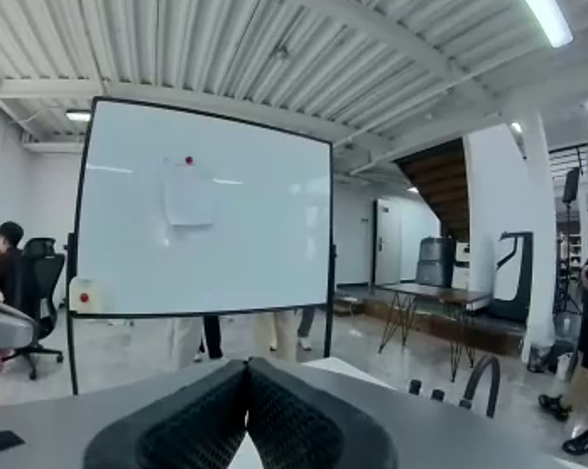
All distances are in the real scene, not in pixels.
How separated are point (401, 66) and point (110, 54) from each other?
2857 millimetres

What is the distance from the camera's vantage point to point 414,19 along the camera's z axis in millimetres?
1637

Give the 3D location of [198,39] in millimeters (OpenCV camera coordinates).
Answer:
(-781, -1740, 1812)

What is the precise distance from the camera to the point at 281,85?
2.631 m

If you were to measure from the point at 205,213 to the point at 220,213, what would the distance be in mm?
68

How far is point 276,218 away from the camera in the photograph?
1.216 meters

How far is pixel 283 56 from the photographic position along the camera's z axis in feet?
6.884

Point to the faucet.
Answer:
(494, 378)

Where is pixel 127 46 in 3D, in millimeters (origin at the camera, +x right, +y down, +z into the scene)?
(-1453, -1755, 1692)

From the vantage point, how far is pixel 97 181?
2.578 feet

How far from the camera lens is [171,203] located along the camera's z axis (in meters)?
0.946

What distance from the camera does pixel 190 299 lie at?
97.6 cm

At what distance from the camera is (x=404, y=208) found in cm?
551.4

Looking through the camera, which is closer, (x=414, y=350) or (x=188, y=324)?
(x=188, y=324)

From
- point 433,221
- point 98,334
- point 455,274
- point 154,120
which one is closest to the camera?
point 154,120

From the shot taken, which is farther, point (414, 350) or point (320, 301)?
point (414, 350)

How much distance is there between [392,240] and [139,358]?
504.6cm

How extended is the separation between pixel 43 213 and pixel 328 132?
14.749ft
